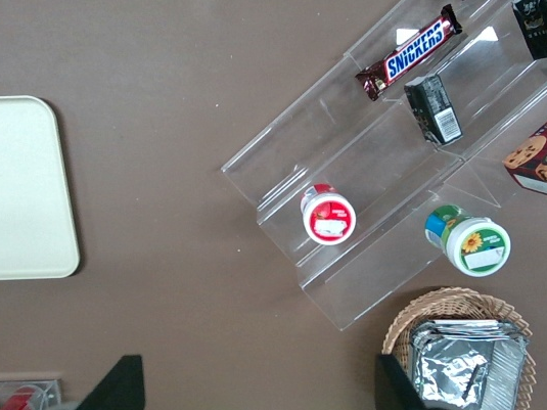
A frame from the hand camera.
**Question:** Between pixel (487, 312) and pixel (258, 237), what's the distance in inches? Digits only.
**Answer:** 14.1

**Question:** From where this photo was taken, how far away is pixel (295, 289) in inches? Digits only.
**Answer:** 23.9

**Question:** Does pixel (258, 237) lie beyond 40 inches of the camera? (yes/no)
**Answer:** no

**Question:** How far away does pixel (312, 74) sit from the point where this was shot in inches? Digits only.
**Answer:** 21.0

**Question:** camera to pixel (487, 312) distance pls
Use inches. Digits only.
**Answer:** 23.2

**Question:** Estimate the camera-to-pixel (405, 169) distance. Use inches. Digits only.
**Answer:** 22.4

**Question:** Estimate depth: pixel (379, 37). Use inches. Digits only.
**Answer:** 20.5

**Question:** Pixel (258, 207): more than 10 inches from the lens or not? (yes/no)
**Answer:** yes

